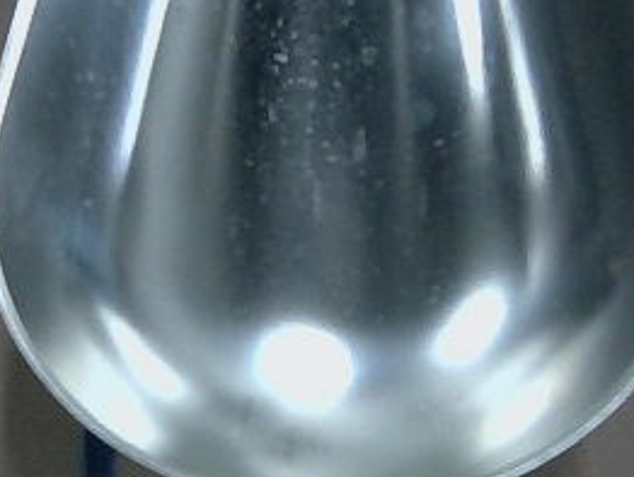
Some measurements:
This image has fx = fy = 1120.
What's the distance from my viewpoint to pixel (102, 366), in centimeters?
Around 16.7 cm.
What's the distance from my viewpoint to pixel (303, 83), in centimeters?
Around 18.7 cm.
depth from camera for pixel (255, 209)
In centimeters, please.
Around 18.1 cm.
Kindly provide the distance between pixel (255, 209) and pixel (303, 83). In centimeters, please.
Around 2.3 cm.
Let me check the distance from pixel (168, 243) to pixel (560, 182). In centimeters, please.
Around 6.2 cm.
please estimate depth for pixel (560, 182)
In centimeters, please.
Around 18.2 cm.
